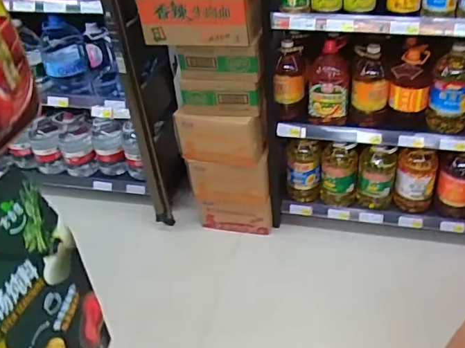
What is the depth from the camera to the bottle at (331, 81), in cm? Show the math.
Edge pixels: (329, 37), (328, 124)
Physical size across the view ≈ 33.0 cm
Apparent size = sqrt((329 - 328)^2 + (124 - 37)^2) = 87 px
Focal length ≈ 430 px
Depth = focal length * physical size / apparent size = 430 * 33.0 / 87 = 163.1 cm
